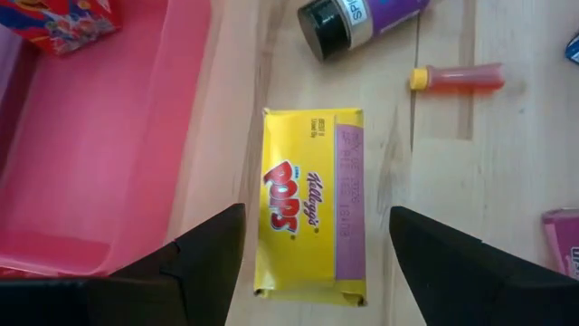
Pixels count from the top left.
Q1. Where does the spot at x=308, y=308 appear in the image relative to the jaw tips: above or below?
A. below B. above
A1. A

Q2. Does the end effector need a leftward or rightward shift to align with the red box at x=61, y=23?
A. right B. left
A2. B

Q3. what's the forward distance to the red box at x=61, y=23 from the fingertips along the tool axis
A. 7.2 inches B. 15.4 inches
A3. A

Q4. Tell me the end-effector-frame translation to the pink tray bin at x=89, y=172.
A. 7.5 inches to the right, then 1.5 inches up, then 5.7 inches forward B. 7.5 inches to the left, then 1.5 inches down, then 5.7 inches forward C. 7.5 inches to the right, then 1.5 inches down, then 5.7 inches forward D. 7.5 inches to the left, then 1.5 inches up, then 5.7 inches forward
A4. B

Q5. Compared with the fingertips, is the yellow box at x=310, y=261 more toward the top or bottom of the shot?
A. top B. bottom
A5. B

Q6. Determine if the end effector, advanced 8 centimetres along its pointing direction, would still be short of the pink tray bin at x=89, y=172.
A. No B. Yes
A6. B

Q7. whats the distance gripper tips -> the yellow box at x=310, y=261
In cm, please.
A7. 1.7 centimetres.

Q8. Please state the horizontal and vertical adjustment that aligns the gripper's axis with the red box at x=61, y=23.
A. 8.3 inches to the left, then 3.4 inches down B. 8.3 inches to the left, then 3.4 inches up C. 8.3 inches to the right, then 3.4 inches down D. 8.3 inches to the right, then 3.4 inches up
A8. B

